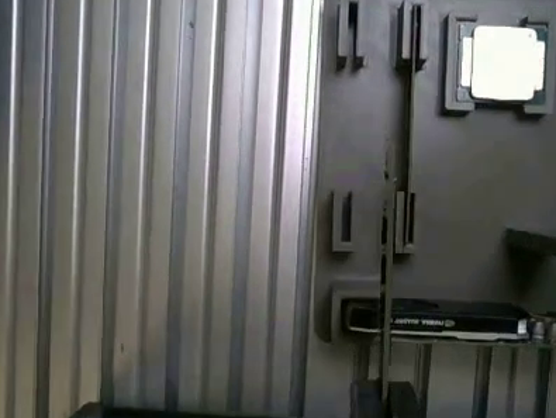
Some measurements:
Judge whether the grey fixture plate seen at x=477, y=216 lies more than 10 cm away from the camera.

Yes

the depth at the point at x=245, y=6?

Around 34.6 cm

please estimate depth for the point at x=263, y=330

Around 34.5 cm

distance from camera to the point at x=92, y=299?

Around 35.1 cm

